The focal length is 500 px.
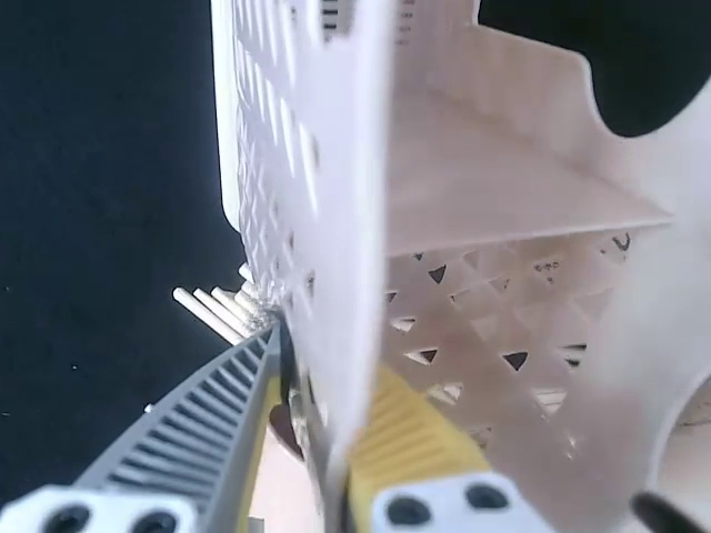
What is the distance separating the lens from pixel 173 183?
24.5 cm

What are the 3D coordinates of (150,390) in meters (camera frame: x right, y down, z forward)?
(-0.098, 0.067, 0.259)

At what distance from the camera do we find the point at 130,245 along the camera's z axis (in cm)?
25.0

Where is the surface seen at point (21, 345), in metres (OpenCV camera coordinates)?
(-0.165, 0.044, 0.260)

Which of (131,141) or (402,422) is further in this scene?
(131,141)

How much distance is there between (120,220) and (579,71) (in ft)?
0.698

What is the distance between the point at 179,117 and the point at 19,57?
8.5 centimetres

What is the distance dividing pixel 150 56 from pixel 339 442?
0.719ft

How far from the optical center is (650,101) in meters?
0.229

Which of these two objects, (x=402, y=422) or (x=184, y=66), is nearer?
(x=402, y=422)

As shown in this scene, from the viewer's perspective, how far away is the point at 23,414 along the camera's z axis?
26.4 centimetres

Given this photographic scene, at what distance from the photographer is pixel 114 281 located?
0.829 feet

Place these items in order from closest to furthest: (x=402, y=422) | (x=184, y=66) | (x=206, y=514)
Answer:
(x=206, y=514) < (x=402, y=422) < (x=184, y=66)

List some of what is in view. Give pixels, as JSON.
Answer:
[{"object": "basket", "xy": [500, 178]}]

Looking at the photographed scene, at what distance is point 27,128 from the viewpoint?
248 millimetres

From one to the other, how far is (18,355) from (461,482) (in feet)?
0.856

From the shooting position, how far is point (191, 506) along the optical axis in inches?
2.86

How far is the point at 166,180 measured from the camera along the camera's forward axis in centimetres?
24.5
